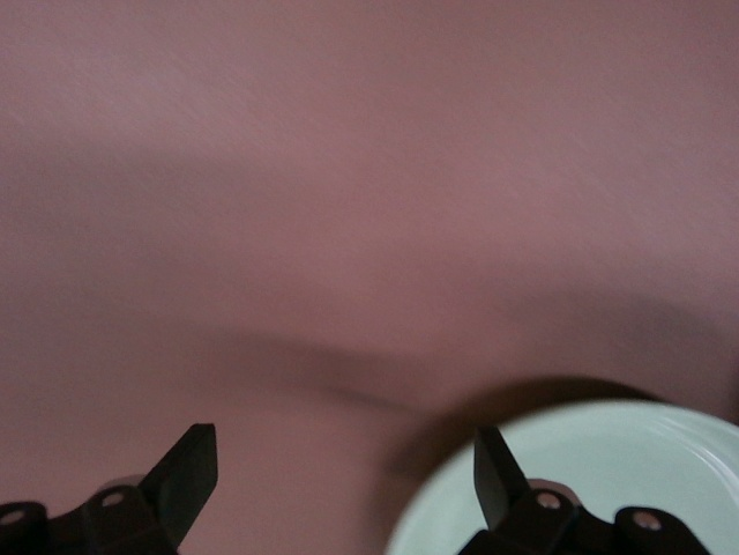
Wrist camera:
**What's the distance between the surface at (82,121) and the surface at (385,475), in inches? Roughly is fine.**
About 8 inches.

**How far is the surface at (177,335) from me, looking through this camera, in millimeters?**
212 millimeters, roughly.

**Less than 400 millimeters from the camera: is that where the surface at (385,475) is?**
Yes

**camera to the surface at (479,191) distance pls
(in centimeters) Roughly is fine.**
The depth is 19 centimeters.

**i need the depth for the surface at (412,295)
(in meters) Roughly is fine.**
Its depth is about 0.20 meters.

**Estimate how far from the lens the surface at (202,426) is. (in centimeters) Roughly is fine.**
Roughly 15 centimeters.

